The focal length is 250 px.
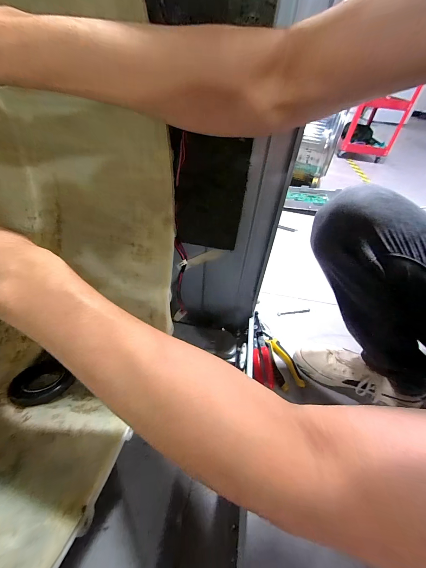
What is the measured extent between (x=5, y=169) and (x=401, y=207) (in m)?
0.561

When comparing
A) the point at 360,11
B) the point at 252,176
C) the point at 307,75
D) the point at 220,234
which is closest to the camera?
the point at 360,11

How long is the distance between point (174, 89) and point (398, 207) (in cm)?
32.2

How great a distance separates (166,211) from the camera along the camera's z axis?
369 mm

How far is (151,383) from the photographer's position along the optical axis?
0.155m

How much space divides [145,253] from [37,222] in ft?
0.637

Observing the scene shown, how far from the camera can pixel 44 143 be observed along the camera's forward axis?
1.207 ft

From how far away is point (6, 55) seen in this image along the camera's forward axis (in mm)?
166

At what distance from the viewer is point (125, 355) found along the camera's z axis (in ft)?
0.522

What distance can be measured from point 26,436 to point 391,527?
29.7cm

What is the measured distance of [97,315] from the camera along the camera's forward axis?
171 millimetres

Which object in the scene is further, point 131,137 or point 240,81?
point 131,137

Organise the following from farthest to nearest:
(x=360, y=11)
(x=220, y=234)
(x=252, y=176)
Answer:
(x=220, y=234) > (x=252, y=176) > (x=360, y=11)

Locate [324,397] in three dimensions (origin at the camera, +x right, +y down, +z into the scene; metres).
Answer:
(0.240, 0.244, 0.532)

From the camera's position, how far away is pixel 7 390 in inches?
11.44

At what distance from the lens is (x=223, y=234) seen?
1.499 feet

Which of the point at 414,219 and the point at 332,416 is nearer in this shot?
the point at 332,416

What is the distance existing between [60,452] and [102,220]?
30.0 cm

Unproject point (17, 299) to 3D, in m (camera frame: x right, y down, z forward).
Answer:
(-0.134, 0.011, 0.169)

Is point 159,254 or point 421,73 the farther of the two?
point 159,254

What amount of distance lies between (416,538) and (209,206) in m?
0.412

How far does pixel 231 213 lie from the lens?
0.431 m

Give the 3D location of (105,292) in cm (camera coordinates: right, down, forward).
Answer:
(-15.8, 1.2, 36.5)
